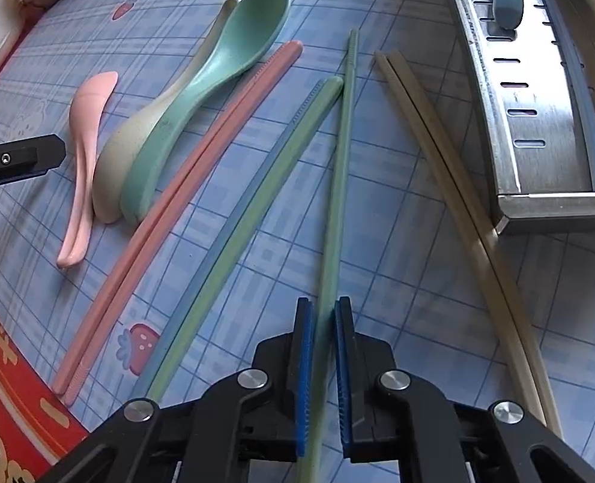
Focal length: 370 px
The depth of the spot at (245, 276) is 15 cm.
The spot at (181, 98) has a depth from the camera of 17 cm.
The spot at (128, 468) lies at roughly 5 cm from the camera.
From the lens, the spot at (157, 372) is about 15 cm away.
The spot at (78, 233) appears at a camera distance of 17 cm.
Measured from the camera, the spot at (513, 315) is 11 cm away.
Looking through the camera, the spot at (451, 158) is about 13 cm away.
